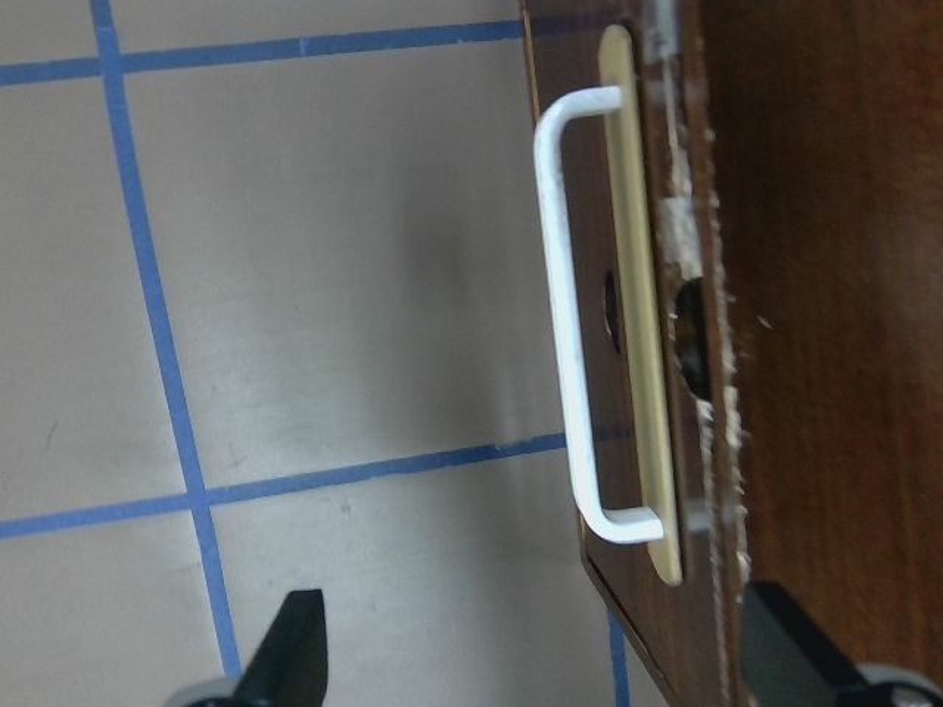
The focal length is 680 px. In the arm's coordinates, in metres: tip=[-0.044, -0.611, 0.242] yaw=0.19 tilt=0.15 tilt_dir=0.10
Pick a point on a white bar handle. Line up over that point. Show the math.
White bar handle: pixel (626, 526)
Where the gripper would land: (437, 400)
Offset right in the image ≈ 0.058 m
Offset up in the image ≈ -0.021 m
Image right, in the arm's axes = (cos(yaw), sin(yaw)) = (cos(0.19), sin(0.19)) = (0.982, 0.189)
Image up, in the arm's axes = (-sin(yaw), cos(yaw)) = (-0.189, 0.982)
Move = offset right × image right + offset up × image up = 0.058 × (0.982, 0.189) + (-0.021) × (-0.189, 0.982) = (0.061, -0.010) m
Target = tip + move = (-0.044, -0.611) + (0.061, -0.010) = (0.017, -0.621) m
Distance to move = √(0.061² + (-0.010)²) = 0.062 m
Lined up before moving (within 0.02 m)? 0.062 ≥ 0.02, so no
